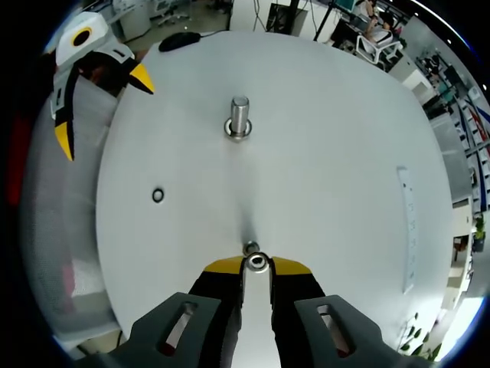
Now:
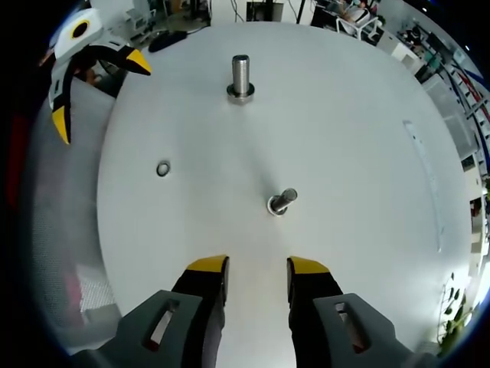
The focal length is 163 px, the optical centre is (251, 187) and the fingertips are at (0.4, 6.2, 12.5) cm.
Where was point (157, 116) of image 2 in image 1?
[156, 138]
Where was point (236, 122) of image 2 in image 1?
[229, 161]
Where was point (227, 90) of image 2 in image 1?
[225, 126]
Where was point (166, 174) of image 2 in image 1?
[160, 200]
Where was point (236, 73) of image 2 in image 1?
[235, 116]
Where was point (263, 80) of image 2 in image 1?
[264, 114]
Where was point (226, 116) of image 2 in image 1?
[220, 153]
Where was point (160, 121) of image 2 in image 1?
[159, 144]
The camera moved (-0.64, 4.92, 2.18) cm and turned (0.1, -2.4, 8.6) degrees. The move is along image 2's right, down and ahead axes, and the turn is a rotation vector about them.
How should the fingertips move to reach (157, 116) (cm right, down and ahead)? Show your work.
Same point in image 1: (156, 138)
Lens distortion: too large to triangulate
Depth ≈ 18.7 cm
Right of the camera ≈ -13.3 cm
Down from the camera ≈ -10.1 cm
From the fingertips = (right, down, depth) - fingertips = (-13.3, -10.1, 18.7) - (0.4, 6.2, 12.5) = (-13.7, -16.3, 6.2) cm
Is that point where the fingertips would close? no
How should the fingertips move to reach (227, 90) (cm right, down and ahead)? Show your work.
Same point in image 1: (225, 126)
Lens distortion: too large to triangulate
Depth ≈ 17.9 cm
Right of the camera ≈ -3.0 cm
Down from the camera ≈ -12.3 cm
From the fingertips = (right, down, depth) - fingertips = (-3.0, -12.3, 17.9) - (0.4, 6.2, 12.5) = (-3.4, -18.5, 5.4) cm
Is that point where the fingertips would close? no
